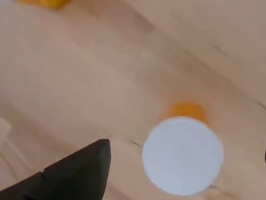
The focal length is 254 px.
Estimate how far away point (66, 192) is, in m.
0.07
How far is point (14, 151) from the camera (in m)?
0.23
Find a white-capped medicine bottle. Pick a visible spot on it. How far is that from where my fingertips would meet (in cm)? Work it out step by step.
Where the fingertips would meet: pixel (191, 148), depth ≈ 10.9 cm
White-capped medicine bottle: pixel (183, 154), depth ≈ 13.9 cm
Ahead = object depth − fingertip depth = 13.9 − 10.9 = 3.0 cm
Right of the fingertips ≈ -0.1 cm
Down from the fingertips ≈ 0.9 cm
Total distance = √(ahead² + right² + down²) = √(3.0² + (-0.1)² + 0.9²) = 3.1 cm
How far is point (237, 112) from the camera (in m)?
0.20
